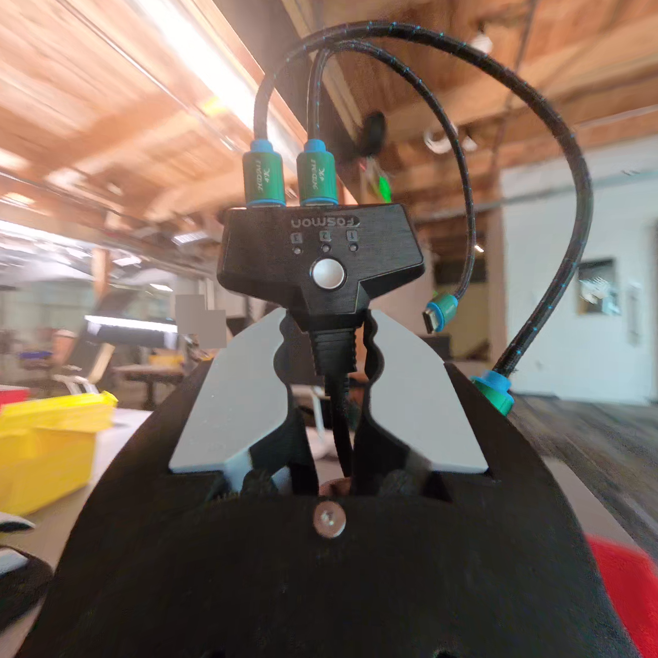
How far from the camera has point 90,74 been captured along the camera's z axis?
98.27 inches

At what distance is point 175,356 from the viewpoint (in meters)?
3.08

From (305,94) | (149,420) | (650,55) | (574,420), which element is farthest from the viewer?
(574,420)

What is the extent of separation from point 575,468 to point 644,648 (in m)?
2.52

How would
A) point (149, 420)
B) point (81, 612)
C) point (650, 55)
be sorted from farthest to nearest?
point (650, 55)
point (149, 420)
point (81, 612)

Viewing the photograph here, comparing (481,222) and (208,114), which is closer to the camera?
(208,114)

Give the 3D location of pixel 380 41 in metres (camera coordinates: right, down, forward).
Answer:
(0.429, -2.392, 2.298)

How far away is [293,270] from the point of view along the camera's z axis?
5.00 inches

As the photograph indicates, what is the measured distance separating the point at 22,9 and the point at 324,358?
3.70 m

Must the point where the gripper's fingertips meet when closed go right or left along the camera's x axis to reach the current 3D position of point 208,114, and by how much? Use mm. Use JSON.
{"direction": "left", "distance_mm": 1098}

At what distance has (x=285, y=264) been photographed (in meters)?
0.13

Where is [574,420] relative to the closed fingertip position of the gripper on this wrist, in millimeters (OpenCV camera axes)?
(2687, 1011, 2876)

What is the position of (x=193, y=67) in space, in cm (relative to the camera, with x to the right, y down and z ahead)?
(-80.4, -155.6, 164.2)

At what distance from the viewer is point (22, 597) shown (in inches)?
12.21

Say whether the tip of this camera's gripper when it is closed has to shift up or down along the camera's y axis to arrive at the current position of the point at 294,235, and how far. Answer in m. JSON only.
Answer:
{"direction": "up", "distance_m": 0.036}

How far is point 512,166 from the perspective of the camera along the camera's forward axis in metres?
3.68

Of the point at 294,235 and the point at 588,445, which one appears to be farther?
the point at 588,445

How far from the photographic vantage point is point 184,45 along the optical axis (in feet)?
4.99

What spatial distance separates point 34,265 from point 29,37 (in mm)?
4234

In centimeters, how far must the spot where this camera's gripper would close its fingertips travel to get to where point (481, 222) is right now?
589.6

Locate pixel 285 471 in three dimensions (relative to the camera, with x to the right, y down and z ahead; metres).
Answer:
(-0.020, 0.066, 0.129)

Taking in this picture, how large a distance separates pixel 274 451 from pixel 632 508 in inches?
98.18

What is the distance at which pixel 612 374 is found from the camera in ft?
12.16

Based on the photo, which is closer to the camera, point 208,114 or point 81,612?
point 81,612

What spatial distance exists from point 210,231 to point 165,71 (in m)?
2.05

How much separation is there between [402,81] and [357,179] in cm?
96.9

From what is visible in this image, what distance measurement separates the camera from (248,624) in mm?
39
